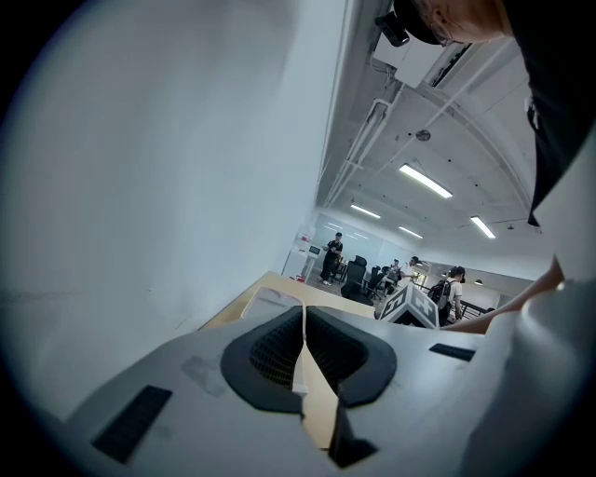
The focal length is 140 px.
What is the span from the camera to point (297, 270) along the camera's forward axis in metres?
2.179

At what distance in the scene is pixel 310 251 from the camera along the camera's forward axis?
346.1 cm

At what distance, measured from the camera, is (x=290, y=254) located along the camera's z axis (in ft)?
7.098

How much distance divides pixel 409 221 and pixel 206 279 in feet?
19.015

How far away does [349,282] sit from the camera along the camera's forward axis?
90.64 inches

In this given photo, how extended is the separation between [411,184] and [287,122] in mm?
4267

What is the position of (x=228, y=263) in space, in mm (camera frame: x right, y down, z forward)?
(-220, 75, 398)

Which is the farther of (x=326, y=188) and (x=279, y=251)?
(x=326, y=188)

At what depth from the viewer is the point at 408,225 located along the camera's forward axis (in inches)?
169.46

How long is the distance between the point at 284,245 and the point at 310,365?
1.163 meters

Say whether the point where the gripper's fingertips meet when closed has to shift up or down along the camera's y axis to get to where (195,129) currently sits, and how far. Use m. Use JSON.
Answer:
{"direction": "up", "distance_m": 0.203}

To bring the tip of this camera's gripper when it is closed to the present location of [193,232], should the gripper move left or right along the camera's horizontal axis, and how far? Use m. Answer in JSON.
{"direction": "left", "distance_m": 0.202}

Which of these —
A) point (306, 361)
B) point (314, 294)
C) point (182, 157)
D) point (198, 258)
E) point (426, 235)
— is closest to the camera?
point (182, 157)

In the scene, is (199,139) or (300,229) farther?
(300,229)

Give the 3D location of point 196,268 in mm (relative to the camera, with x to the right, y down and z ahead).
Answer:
(-222, 64, 254)

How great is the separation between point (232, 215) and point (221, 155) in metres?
0.155

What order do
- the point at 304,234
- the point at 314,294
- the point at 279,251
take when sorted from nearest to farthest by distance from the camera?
1. the point at 314,294
2. the point at 279,251
3. the point at 304,234

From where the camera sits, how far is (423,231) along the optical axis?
166.97 inches

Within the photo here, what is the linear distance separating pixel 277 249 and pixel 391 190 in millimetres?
4441

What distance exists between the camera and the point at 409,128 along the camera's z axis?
1.663m

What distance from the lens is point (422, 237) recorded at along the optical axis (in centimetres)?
417.6

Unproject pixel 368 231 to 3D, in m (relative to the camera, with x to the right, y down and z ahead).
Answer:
(2.233, -0.236, 4.384)

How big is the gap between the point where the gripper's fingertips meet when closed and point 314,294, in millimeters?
873

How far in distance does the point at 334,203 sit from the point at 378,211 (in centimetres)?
153.9

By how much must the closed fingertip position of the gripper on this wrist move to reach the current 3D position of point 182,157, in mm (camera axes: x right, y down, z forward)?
(-168, -162, 30)

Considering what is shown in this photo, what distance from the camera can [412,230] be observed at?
13.853 ft

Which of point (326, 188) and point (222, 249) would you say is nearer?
point (222, 249)
